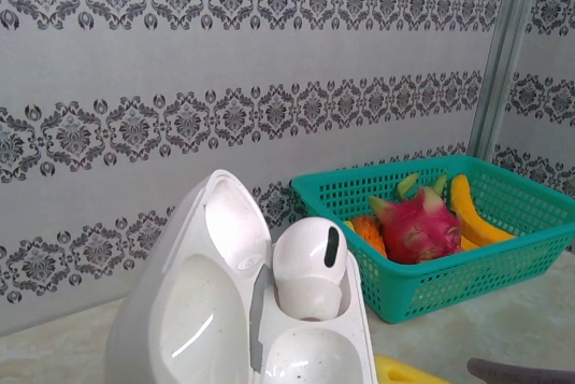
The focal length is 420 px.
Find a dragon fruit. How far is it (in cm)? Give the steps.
Location: (422, 231)
Opposite edges: (383, 232), (458, 217)
Size in the image = sqrt((458 - 383)^2 + (232 - 217)^2) = 76 px
Actual size: about 9.9 cm
Distance = focal length * actual size / size in the image = 420 * 9.9 / 76 = 54.7 cm
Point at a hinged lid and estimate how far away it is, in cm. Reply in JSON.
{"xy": [184, 350], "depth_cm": 5.5}
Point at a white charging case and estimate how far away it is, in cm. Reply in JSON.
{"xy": [215, 372], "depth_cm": 5.8}
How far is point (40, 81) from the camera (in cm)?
38.7
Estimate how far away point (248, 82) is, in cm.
50.8
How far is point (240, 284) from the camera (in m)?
0.07
